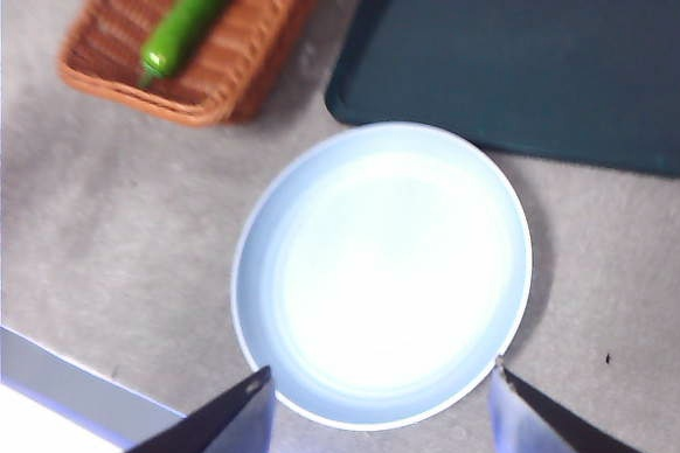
Input: In the approach direction, what's the distance between the fingertips and the green pepper? [centimetres] Answer in JSON.
Output: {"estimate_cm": 37.4}
Input: how much sideways and how much vertical for the gripper to target the dark tray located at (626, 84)
[centimetres] Answer in JSON. Use signs: + is right and up.
Output: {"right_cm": 15.1, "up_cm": 6.6}
Input: how far left right up down to get on the green pepper
[centimetres] Answer in JSON. Count right and up as positive.
Output: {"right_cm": -17.6, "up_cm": 9.3}
Input: Which one is less far from the gripper tips: the plate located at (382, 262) or the brown wicker basket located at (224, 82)? Answer in JSON.
Output: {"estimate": "plate"}
Input: How far is the dark tray in front of your fingers, counting only the gripper's forward direction? [centimetres] Answer in JSON.
Output: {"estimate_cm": 24.6}
